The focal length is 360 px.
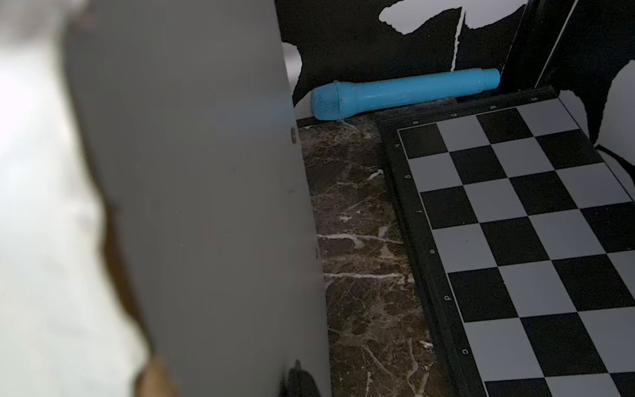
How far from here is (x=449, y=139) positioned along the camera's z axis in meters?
0.41

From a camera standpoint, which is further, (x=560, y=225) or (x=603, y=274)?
(x=560, y=225)

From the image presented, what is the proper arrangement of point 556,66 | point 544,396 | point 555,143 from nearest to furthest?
point 544,396 → point 555,143 → point 556,66

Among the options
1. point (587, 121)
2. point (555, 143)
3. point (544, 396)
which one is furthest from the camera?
point (587, 121)

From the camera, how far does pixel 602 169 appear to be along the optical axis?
380 mm

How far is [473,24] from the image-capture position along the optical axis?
1.502ft

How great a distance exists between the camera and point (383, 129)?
1.409 feet

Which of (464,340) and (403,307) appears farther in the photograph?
(403,307)

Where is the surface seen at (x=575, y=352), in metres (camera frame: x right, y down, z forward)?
(0.180, 0.103, 0.308)

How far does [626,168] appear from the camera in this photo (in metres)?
0.41

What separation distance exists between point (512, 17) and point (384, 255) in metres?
0.30

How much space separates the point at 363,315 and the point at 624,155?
0.29m

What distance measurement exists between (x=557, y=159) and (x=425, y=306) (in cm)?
18.2

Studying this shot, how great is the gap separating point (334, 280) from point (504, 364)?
0.15 m

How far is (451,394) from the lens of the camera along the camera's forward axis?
0.32 m

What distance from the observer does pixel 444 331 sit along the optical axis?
0.32 meters

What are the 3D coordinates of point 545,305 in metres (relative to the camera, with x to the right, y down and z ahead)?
(0.171, 0.077, 0.325)

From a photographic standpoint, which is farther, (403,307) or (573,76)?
(573,76)

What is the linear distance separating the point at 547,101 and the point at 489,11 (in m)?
0.11

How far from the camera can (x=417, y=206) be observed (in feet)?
1.24

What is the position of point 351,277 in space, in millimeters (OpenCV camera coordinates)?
(31, 76, 388)

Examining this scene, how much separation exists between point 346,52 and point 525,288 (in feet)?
0.97

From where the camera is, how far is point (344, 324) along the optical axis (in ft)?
1.20
